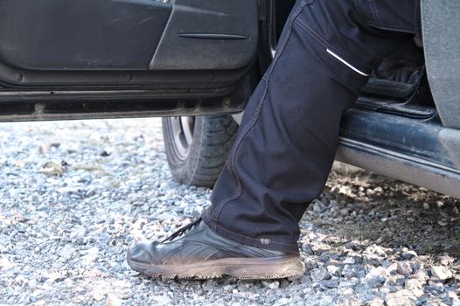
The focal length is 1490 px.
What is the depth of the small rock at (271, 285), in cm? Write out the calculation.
Edges: (262, 284), (280, 283)
True size ≈ 2.8 cm
Apparent size = √((280 - 262)² + (284 - 283)²) = 18 px
Distance = focal length · true size / apparent size = 1490 · 2.8 / 18 = 231.8 cm
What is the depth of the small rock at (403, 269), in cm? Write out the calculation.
Edges: (396, 270), (412, 270)
True size ≈ 2.7 cm
Apparent size = 412 - 396 = 16 px
Distance = focal length · true size / apparent size = 1490 · 2.7 / 16 = 251.4 cm
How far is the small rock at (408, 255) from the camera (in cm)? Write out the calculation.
Edges: (401, 254), (417, 255)
True size ≈ 2.7 cm
Apparent size = √((417 - 401)² + (255 - 254)²) = 16 px
Distance = focal length · true size / apparent size = 1490 · 2.7 / 16 = 251.4 cm
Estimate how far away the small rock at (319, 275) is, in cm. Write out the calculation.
Edges: (310, 276), (329, 272)
True size ≈ 3.2 cm
Apparent size = √((329 - 310)² + (276 - 272)²) = 19 px
Distance = focal length · true size / apparent size = 1490 · 3.2 / 19 = 250.9 cm
